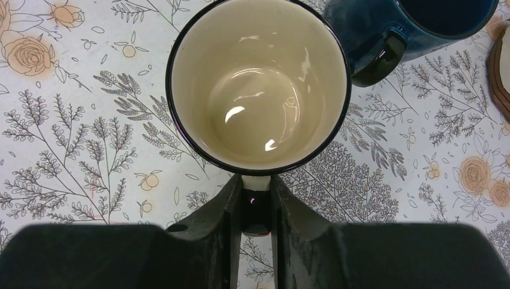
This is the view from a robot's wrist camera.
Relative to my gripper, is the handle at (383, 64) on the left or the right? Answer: Right
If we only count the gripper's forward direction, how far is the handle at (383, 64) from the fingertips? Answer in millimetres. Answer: 58mm
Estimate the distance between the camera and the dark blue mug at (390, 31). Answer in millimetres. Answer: 159mm
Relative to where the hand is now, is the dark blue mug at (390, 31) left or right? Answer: Right
